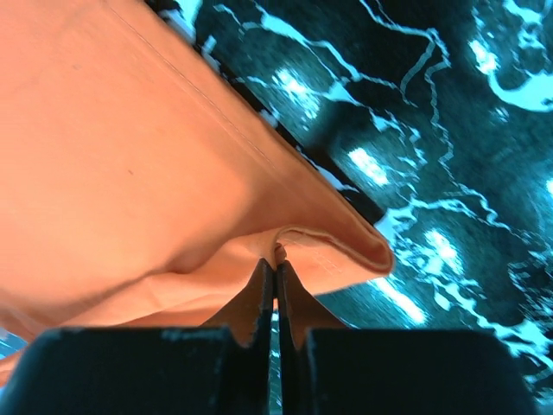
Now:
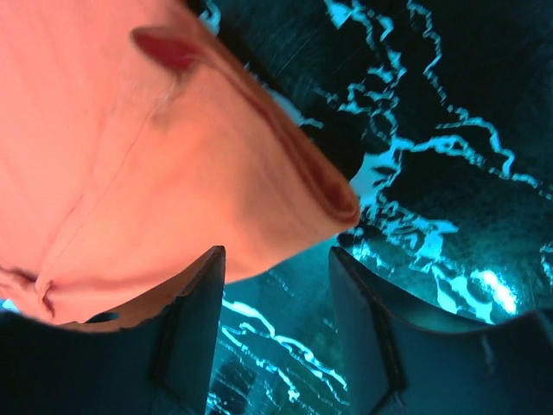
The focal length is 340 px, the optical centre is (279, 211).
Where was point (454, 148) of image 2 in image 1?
[458, 207]
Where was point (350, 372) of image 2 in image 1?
on the gripper
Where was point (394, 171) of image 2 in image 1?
[411, 220]
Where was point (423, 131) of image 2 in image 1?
[434, 196]
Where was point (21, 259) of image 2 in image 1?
[21, 282]
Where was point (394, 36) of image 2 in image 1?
[419, 140]
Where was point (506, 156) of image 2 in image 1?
[490, 212]
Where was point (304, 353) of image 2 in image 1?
hidden
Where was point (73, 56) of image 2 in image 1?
[126, 129]
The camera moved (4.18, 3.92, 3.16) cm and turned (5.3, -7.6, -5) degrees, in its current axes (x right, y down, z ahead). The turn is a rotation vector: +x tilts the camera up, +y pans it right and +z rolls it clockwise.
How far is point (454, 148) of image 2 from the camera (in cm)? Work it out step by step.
Match in image 1: (458, 207)
Lens distortion: small
Without the rotation = (458, 207) rotated by (-5.3, 7.6, 5) degrees = (520, 259)
Shift in y = 259 - 148 = 111 px
Pixels from centre = 259 - 211 = 48 px
Depth = (focal length · move down - pixels from centre · move ahead) / shift = (340 · 3.92 - 48 · 3.16) / 111 = (1332.8 - 151.68) / 111 = 1181.12 / 111 = 10.6 cm
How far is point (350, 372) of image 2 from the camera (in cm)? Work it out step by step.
Match in image 1: it moves with the camera, so can't triangulate
Estimated depth ≈ 10.9 cm
